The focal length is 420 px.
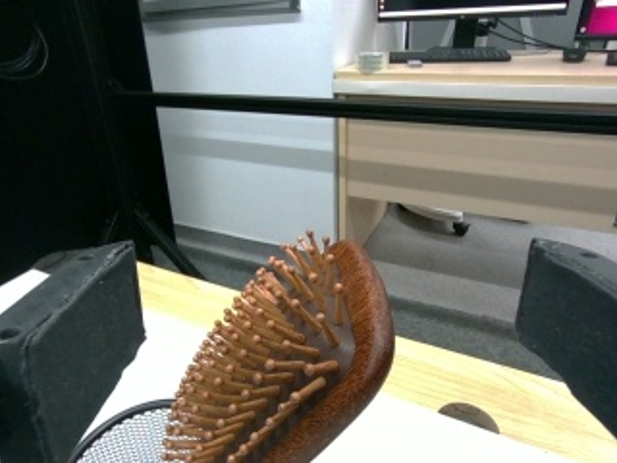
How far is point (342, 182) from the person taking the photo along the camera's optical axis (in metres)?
1.453

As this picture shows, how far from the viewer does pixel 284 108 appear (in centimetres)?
107.5

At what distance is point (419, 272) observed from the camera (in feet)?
5.364

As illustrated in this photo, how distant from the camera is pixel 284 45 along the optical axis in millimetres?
1289

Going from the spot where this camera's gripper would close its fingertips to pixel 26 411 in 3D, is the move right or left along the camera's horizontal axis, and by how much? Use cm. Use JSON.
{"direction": "left", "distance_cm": 4.5}

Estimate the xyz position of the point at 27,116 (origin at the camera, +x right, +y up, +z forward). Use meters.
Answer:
(-0.878, 0.360, 1.268)

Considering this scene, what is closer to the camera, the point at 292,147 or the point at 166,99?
the point at 166,99

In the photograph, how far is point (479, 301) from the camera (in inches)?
57.87

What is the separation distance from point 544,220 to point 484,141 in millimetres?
297

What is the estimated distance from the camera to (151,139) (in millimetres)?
1436

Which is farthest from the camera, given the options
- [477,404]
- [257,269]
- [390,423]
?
[257,269]

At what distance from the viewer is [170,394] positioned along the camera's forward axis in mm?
361

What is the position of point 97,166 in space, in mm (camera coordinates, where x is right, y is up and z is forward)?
(-772, 236, 1496)

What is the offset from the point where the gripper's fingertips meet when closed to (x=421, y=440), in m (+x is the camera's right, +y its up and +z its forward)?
(0.080, -0.151, 0.205)

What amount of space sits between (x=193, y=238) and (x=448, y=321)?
3.611 feet

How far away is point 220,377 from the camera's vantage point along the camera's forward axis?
0.151 metres

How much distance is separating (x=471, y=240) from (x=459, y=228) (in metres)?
0.068

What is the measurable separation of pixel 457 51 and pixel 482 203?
1.866 ft

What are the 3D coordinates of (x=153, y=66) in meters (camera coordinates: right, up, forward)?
(-0.578, 0.614, 1.531)

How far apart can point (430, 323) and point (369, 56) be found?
2.811 ft

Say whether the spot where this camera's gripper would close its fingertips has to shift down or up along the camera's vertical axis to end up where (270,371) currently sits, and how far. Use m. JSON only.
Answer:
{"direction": "down", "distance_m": 0.039}

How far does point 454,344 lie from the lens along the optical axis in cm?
130.3

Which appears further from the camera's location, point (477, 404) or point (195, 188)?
point (195, 188)

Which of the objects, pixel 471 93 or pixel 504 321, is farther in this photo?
pixel 504 321

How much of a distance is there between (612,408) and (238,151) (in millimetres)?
1545

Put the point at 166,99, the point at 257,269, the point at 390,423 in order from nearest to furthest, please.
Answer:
the point at 390,423
the point at 166,99
the point at 257,269

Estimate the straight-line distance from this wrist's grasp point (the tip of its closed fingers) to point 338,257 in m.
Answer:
0.057
